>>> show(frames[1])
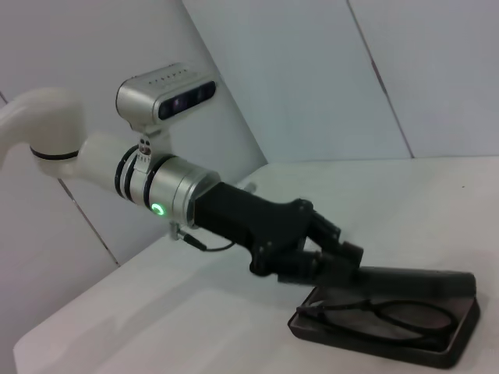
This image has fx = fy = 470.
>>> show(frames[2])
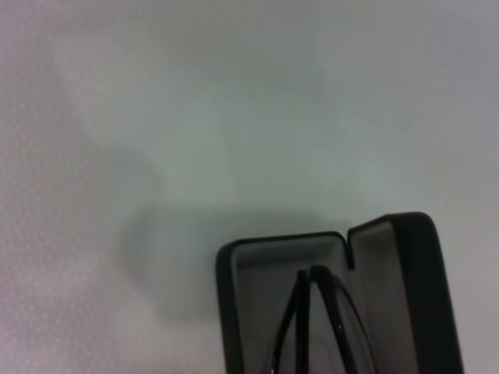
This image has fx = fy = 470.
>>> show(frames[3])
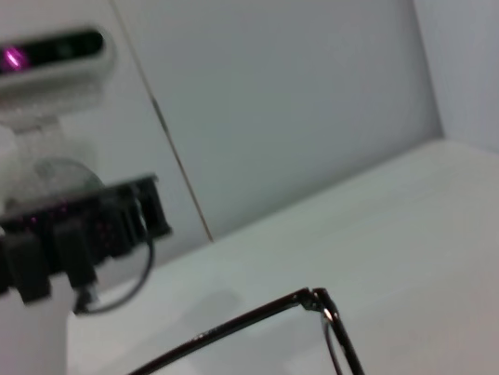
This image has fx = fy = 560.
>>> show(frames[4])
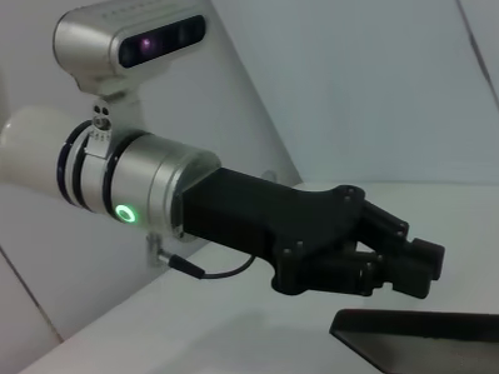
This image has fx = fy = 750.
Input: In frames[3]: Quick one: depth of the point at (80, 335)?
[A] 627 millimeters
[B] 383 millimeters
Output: [A] 627 millimeters
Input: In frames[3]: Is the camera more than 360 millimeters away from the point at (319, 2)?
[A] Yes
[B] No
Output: [A] Yes
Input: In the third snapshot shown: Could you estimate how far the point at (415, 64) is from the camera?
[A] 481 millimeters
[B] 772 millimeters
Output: [B] 772 millimeters
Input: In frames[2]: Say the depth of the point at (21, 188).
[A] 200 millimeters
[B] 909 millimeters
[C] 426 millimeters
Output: [A] 200 millimeters
